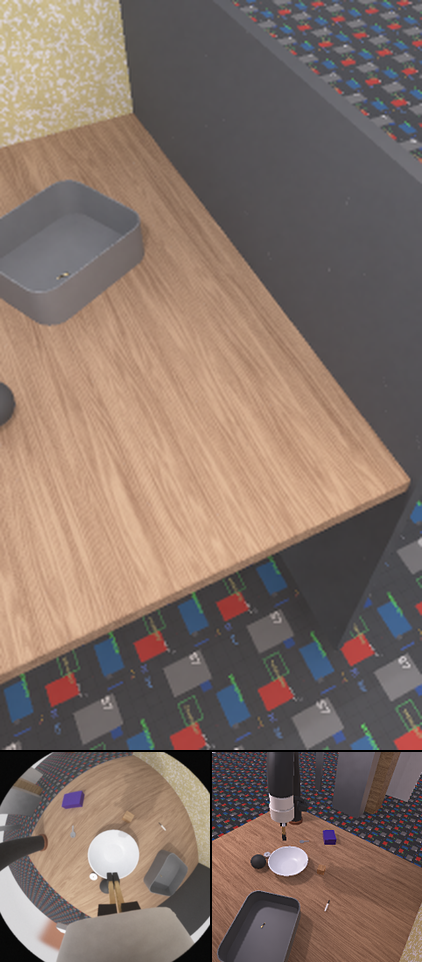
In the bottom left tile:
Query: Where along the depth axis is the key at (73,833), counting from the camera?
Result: 27.9 cm.
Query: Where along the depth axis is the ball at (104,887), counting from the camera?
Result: 27.2 cm.
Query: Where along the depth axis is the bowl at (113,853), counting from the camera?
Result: 29.3 cm.
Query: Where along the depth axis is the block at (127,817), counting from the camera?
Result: 22.7 cm.
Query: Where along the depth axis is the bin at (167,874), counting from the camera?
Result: 30.4 cm.
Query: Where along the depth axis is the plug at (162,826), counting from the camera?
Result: 24.3 cm.
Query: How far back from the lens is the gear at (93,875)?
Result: 31.3 cm.
